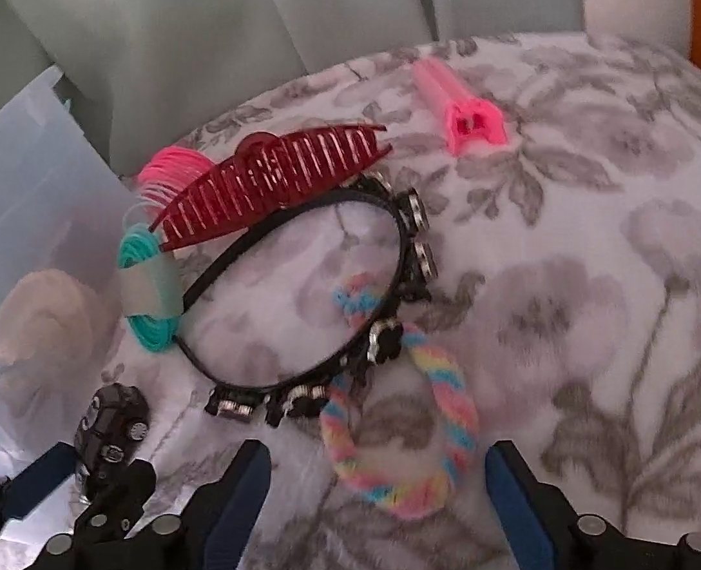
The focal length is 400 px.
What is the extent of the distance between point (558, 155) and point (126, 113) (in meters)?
0.406

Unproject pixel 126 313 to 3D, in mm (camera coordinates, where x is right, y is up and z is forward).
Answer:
(-135, -13, 211)

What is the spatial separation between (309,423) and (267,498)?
3.3 cm

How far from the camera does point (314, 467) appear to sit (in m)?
0.129

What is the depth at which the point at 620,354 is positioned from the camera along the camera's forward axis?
0.108 m

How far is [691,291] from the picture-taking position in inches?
4.23

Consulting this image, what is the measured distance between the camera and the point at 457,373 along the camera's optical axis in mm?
124

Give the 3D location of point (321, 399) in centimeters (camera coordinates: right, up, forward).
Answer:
(-1.0, -3.9, 13.3)

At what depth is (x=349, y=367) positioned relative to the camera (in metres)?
0.134

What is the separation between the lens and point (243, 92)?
0.341m

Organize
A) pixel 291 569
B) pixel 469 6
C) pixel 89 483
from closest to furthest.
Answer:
1. pixel 291 569
2. pixel 89 483
3. pixel 469 6

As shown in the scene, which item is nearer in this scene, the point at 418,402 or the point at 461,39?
the point at 418,402

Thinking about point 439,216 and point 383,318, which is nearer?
point 383,318

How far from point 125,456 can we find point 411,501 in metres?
0.150

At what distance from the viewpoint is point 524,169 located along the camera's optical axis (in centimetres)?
17.4

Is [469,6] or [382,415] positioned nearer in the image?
[382,415]

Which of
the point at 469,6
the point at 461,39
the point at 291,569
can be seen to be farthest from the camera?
the point at 461,39

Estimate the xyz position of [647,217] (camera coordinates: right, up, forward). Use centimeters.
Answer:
(12.5, 3.4, 13.3)

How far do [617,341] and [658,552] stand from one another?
0.254ft

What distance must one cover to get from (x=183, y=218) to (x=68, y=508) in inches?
7.37

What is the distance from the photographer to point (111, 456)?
0.160 meters

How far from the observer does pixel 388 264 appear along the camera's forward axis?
171mm

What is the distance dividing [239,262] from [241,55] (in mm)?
220
